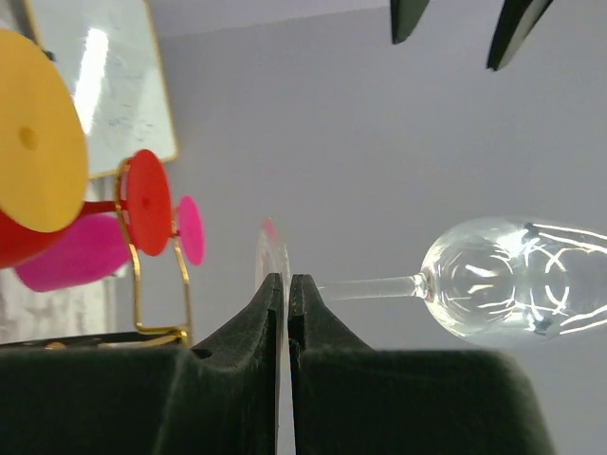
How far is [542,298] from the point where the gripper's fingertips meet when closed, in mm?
119

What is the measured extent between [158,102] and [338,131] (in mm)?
357

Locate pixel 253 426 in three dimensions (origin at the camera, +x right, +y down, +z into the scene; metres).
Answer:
(-0.008, 0.032, 0.060)

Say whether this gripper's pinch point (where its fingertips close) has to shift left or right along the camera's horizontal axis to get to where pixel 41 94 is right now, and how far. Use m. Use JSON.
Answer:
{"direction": "left", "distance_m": 0.102}

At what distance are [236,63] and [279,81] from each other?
0.332 feet

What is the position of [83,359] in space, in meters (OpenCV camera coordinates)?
(-0.020, 0.012, 0.033)

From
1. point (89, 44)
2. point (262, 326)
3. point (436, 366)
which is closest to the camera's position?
point (436, 366)

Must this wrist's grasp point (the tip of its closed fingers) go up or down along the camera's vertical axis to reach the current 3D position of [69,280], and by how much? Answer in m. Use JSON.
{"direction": "down", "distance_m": 0.033}

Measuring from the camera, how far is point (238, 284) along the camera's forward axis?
733 millimetres

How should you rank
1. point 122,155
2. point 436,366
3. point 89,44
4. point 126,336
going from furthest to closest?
point 122,155 → point 89,44 → point 126,336 → point 436,366

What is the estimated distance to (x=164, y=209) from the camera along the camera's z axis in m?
0.284

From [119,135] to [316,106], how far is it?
38.2cm

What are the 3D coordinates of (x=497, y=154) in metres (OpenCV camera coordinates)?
(0.389, -0.150, 0.750)

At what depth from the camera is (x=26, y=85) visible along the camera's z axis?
143mm

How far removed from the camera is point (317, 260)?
0.737 meters

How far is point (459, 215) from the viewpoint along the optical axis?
740mm

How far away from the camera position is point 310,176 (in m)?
0.759

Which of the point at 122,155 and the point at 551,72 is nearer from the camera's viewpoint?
the point at 122,155

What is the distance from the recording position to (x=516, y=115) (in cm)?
75.7

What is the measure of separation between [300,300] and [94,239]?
0.331 meters

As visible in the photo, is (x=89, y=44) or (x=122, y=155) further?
(x=122, y=155)

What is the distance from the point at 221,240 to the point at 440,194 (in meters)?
0.448

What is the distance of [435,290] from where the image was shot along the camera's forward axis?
17.6cm

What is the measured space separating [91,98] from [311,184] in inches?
16.27

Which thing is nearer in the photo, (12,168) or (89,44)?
(12,168)

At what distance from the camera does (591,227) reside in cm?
72.5

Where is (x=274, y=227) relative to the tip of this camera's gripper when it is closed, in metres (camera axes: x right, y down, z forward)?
(-0.054, -0.021, 0.591)
